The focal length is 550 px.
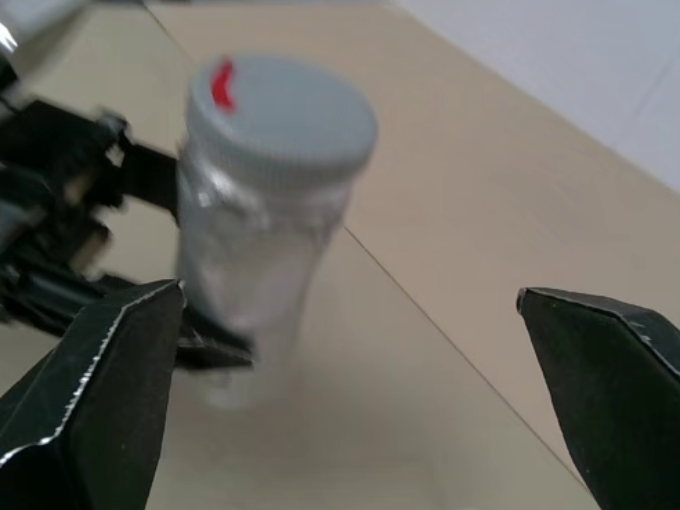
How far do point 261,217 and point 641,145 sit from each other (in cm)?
61.4

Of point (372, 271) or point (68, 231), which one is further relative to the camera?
point (372, 271)

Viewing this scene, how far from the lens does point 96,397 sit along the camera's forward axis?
6.3cm

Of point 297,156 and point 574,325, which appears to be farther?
point 297,156

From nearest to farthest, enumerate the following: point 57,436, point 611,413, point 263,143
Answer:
point 57,436
point 611,413
point 263,143

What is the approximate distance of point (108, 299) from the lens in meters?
0.079

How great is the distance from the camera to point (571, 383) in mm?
87

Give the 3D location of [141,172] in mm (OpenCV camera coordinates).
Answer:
(-75, -31, 198)

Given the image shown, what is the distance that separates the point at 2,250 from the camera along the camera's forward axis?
14.7 centimetres

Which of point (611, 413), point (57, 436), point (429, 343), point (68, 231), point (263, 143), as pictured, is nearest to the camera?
point (57, 436)

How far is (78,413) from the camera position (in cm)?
5.9

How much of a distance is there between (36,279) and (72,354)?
0.345ft

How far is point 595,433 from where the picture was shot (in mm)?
81

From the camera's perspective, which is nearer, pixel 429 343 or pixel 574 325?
pixel 574 325

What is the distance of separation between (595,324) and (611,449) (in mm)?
18

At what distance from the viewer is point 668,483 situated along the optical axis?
6.8cm

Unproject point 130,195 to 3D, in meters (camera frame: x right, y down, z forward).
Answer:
(-0.082, -0.023, 0.206)

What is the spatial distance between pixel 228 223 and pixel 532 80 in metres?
0.655

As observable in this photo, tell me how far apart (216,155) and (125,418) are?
0.248 ft

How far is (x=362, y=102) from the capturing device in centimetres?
14.9

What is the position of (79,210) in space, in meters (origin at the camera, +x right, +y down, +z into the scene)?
(-0.086, -0.015, 0.173)

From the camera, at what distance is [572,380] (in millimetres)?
87
